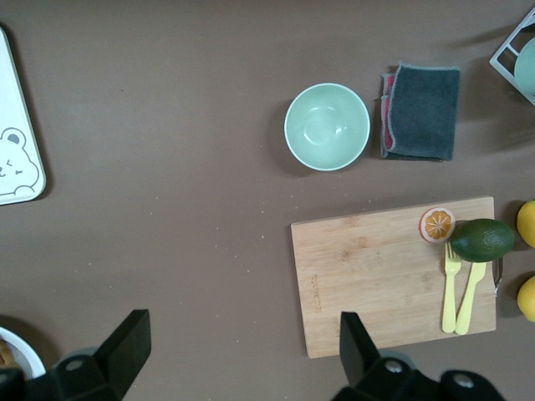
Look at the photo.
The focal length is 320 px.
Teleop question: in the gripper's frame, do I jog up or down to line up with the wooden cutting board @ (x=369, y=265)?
down
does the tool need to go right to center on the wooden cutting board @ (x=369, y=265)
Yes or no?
yes
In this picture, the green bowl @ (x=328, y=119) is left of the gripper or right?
right
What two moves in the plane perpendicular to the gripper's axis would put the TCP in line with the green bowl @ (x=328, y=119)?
right: 10 cm, then up: 14 cm
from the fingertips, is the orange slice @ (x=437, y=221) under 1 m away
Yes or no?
yes
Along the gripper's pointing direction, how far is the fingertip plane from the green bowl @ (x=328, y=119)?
33 cm
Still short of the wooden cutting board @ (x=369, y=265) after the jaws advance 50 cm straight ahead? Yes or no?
no
